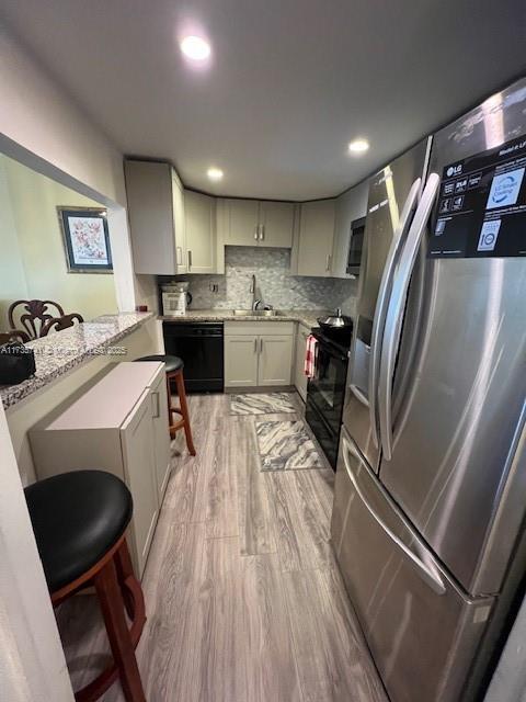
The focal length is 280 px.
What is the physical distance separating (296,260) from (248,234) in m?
0.65

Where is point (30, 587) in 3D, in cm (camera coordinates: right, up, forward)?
(-45, -46, 54)

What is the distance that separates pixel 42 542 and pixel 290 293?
11.2ft

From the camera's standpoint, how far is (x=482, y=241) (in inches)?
25.5

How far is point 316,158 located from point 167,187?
1190 millimetres

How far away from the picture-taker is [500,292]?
0.61 metres

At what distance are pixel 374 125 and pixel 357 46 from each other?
65 centimetres

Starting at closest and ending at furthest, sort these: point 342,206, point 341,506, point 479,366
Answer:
point 479,366
point 341,506
point 342,206

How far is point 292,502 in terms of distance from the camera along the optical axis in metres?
1.84

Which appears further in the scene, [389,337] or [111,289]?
[111,289]

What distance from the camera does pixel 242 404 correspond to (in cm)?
314

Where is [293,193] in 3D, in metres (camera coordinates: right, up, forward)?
(0.32, 1.66, 2.96)

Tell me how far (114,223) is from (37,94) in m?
1.10

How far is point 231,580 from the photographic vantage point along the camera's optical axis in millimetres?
1357

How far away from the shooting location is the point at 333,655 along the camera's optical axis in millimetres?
1106

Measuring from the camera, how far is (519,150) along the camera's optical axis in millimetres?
574

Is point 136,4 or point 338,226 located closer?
point 136,4

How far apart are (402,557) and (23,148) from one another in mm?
2031

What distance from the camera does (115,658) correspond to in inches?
34.2

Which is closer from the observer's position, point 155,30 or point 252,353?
point 155,30

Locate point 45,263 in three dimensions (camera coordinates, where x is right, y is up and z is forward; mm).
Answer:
(-2392, 958, 3072)

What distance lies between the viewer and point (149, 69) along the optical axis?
1179 millimetres

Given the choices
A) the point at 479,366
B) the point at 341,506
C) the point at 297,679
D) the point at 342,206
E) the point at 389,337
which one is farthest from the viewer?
the point at 342,206
